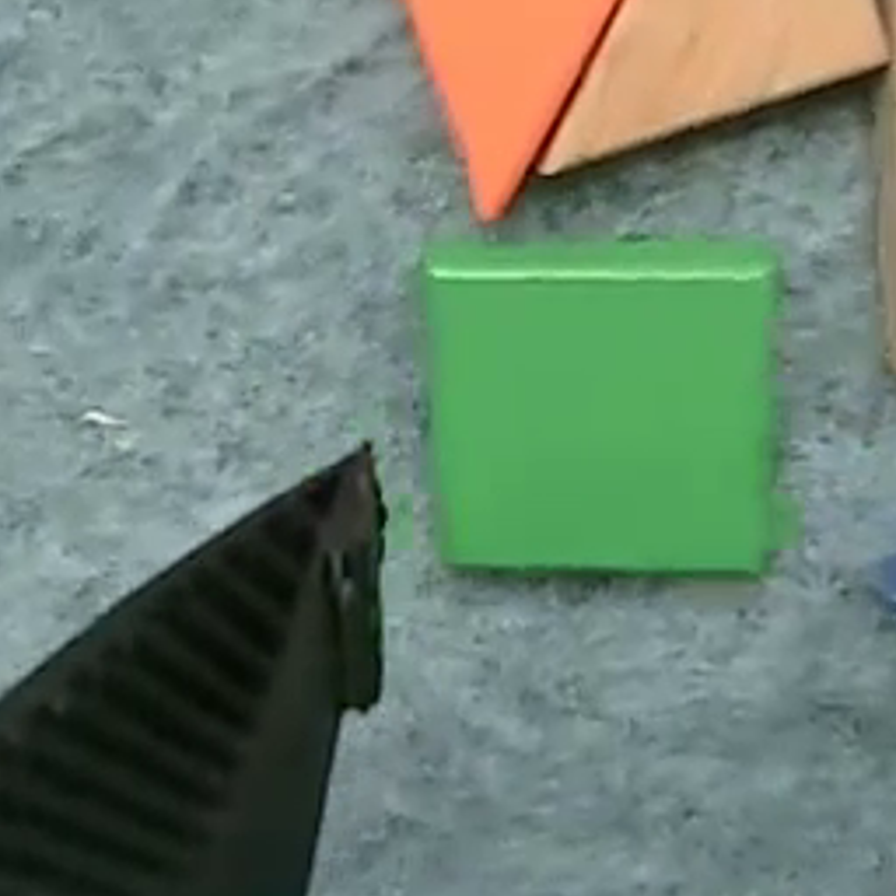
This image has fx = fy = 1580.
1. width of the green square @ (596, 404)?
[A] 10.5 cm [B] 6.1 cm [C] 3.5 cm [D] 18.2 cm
C
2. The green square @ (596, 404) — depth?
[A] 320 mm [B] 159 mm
B
